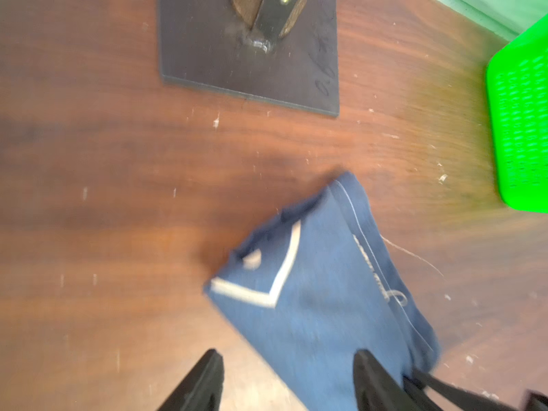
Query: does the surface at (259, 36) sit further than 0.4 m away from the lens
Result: nope
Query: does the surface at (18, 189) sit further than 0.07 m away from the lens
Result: yep
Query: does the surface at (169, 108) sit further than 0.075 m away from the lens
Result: yep
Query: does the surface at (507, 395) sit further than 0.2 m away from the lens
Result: yep
